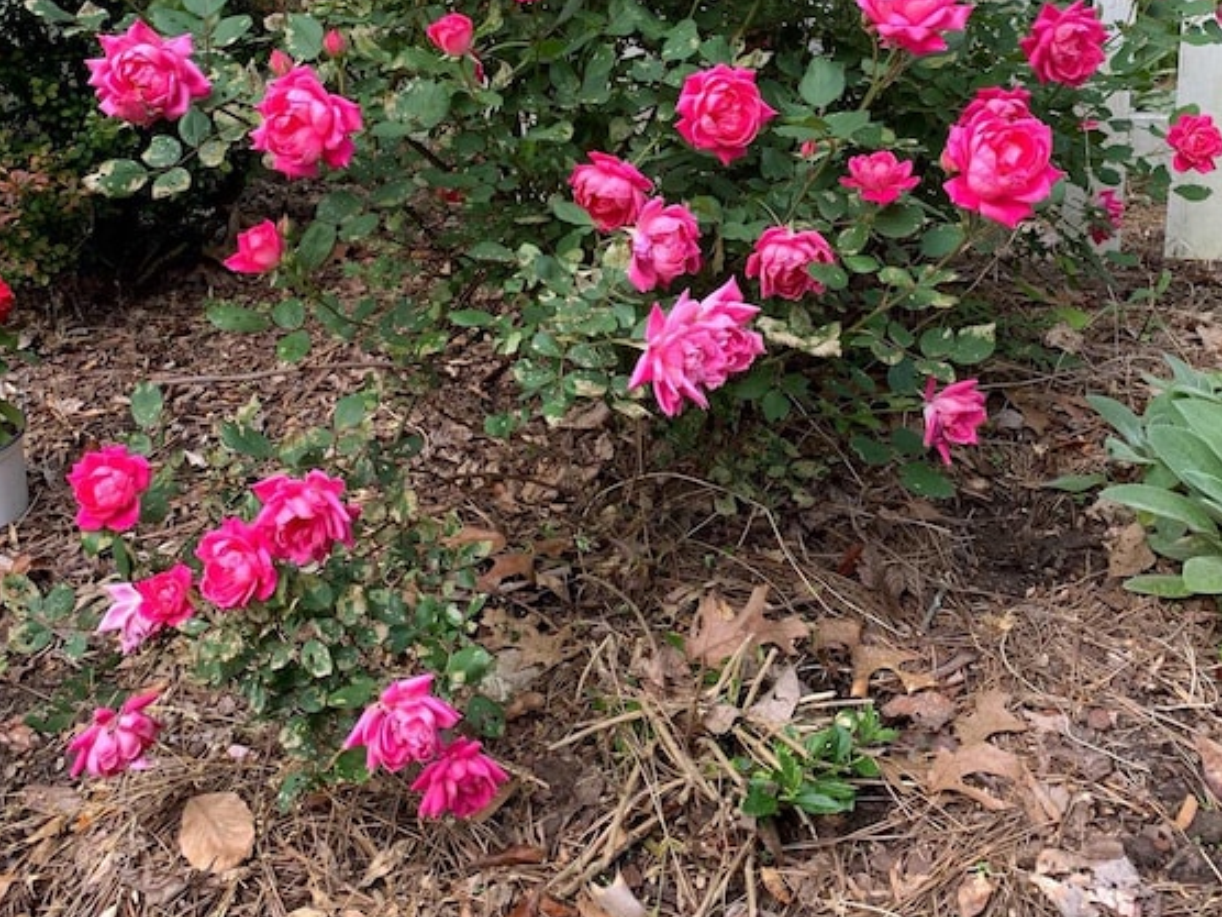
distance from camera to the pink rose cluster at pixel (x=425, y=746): 1.12 meters
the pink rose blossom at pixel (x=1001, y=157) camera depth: 1.16 meters
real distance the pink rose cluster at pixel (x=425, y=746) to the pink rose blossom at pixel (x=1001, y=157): 0.53 meters
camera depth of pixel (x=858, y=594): 1.49 meters
